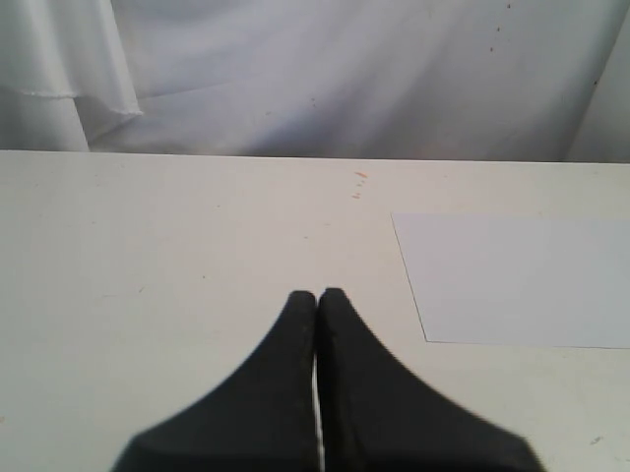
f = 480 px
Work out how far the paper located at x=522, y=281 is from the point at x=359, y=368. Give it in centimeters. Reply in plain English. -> A string stretched from the paper located at x=522, y=281 to the point at x=359, y=368 would measure 41.3cm.
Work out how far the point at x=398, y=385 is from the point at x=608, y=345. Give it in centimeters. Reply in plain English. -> A string stretched from the point at x=398, y=385 to the point at x=608, y=345 would measure 38.4cm.
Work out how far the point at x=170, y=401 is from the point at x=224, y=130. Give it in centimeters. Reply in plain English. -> A string stretched from the point at x=170, y=401 to the point at x=224, y=130 would measure 53.8cm.
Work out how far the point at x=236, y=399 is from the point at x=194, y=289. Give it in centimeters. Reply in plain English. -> A string stretched from the point at x=236, y=399 to the point at x=194, y=289 would measure 37.6cm.
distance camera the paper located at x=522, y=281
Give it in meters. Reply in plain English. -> In this image, the depth of the paper located at x=522, y=281 is roughly 0.451m.
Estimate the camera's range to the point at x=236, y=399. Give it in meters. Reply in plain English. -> The z-distance from the camera to the point at x=236, y=399 is 0.073m.
